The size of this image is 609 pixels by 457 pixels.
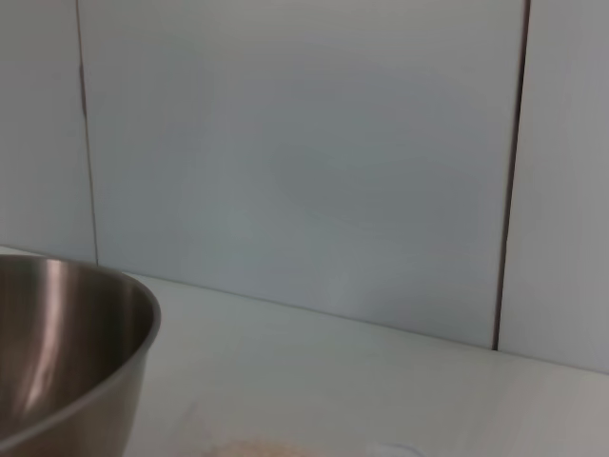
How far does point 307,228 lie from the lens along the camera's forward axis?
0.478 meters

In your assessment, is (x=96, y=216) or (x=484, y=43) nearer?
(x=484, y=43)

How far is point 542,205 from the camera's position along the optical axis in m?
0.389

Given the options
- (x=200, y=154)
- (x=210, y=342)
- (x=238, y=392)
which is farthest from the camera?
(x=200, y=154)

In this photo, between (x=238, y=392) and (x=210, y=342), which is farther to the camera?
(x=210, y=342)

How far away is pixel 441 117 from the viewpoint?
1.330 ft

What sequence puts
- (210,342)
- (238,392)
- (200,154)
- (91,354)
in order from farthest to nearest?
(200,154) > (210,342) > (238,392) > (91,354)

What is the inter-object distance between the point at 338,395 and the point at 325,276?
140mm

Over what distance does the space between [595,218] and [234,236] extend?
0.288 meters

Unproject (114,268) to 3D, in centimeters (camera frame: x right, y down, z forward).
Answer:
(-20.3, 4.0, 59.9)

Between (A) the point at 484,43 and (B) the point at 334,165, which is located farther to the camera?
(B) the point at 334,165

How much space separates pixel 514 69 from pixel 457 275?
0.149 metres

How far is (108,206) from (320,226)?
237 millimetres

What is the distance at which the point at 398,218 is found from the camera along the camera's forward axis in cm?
43.9

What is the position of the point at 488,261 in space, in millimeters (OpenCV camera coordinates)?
(127, 23, 414)

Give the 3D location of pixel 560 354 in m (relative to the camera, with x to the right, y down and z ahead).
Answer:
(0.175, 0.087, 0.407)

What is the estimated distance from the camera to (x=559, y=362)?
16.10 inches

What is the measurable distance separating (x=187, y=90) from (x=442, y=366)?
0.307 meters

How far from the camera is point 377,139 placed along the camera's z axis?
0.431 m

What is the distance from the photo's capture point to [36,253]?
2.137 feet

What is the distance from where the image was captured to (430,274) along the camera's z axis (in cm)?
43.8

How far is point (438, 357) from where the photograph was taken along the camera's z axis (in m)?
0.414

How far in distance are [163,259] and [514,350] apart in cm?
33.0
